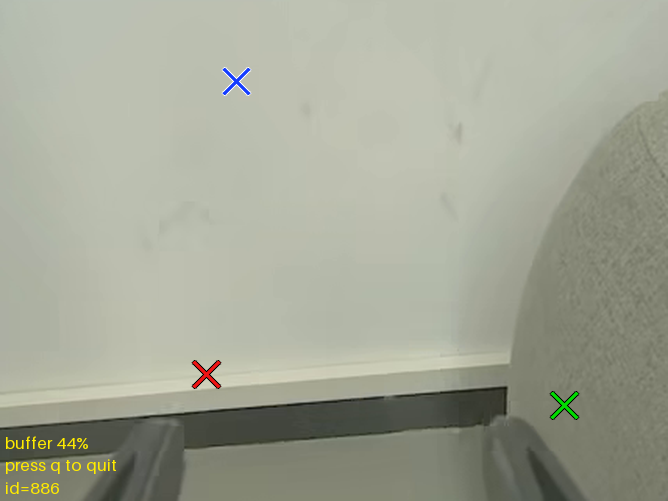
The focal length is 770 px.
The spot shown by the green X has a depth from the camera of 12 inches.
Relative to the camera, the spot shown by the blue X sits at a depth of 19 inches.
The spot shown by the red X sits 23 inches from the camera.
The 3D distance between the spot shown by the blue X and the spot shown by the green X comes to 11 inches.
